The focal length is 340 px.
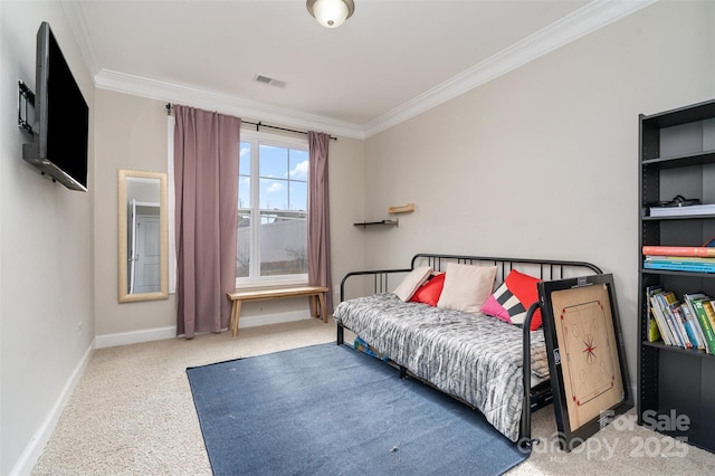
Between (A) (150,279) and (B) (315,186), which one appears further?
(B) (315,186)

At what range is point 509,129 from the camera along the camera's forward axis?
287 centimetres

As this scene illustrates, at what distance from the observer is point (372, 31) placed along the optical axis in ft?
8.37

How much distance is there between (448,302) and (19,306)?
8.85 feet

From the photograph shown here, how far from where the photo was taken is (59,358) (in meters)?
2.05

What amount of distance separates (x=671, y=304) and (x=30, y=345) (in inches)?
128

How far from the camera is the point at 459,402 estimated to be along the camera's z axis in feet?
7.03

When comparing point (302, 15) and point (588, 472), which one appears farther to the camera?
point (302, 15)

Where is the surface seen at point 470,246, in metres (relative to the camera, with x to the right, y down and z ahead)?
(1.09, 0.08, 3.24)

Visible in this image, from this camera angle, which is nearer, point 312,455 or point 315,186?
point 312,455

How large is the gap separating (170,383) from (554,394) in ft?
8.11

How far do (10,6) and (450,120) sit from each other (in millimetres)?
3167

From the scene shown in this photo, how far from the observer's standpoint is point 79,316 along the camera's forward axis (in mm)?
2586

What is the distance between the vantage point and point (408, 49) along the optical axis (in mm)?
2801

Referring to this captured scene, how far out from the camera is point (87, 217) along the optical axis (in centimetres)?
290

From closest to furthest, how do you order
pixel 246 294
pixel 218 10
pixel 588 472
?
pixel 588 472 → pixel 218 10 → pixel 246 294

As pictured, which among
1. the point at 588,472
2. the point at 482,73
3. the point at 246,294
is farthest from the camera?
the point at 246,294

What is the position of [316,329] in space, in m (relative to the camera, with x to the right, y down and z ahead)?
(-0.47, 1.05, 3.87)

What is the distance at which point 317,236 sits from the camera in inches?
171

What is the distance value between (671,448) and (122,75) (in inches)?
192

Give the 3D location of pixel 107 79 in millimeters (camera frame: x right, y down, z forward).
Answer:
(-2396, -1517, 3217)

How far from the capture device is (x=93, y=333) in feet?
10.2

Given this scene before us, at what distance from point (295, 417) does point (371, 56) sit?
2831mm
